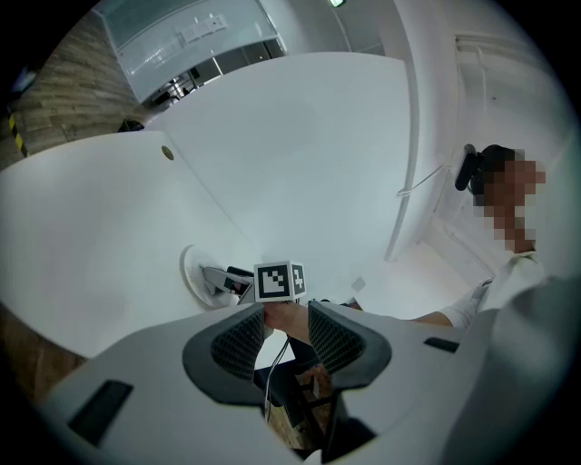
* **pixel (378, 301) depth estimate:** 1.624 meters.
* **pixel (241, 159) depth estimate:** 0.523 meters.
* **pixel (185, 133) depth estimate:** 0.376 meters.
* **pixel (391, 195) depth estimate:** 1.010 meters.
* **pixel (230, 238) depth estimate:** 0.554 meters.
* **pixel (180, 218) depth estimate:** 0.295 meters.
